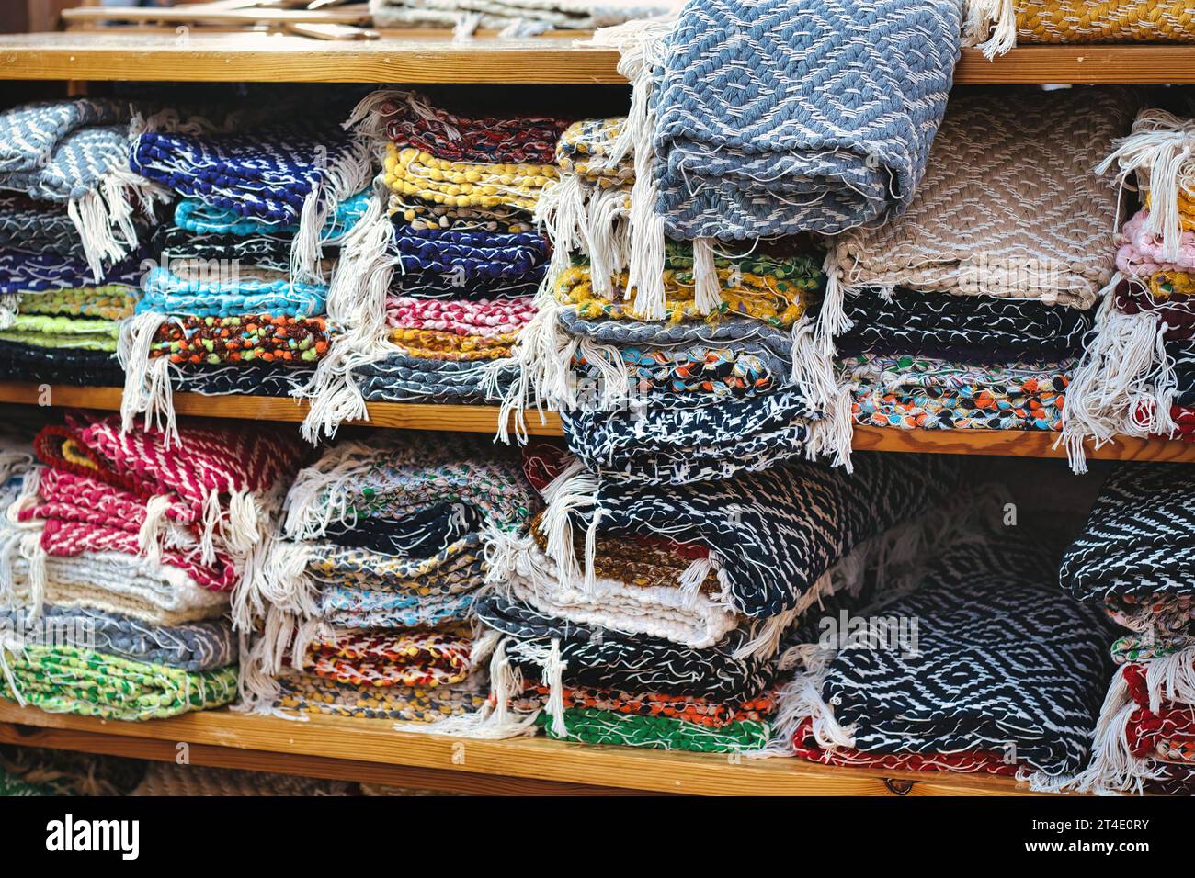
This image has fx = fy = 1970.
Can you estimate how wide the beige woven rug at 1005,202 actually is?
a: 0.4 m
b: 0.3 m
c: 0.6 m
=> b
Work out how far the green braided rug at 655,731 is from the beige woven rug at 1005,202.
a: 1.3 m
b: 0.8 m
=> b
Would the folded textile pile at 674,596 make it through a 0.18 m-wide passage?
a: No
b: Yes
=> a
What is the distance between the camera and the rug tassel at 562,513?
a: 4.8 m
b: 2.3 m
=> b
What's the physical length of the folded textile pile at 674,596?
a: 0.2 m
b: 0.4 m
c: 0.7 m
d: 0.3 m
=> c
Give me the range from the camera to the folded textile pile at 674,596.
a: 2.3 m
b: 3.9 m
=> a
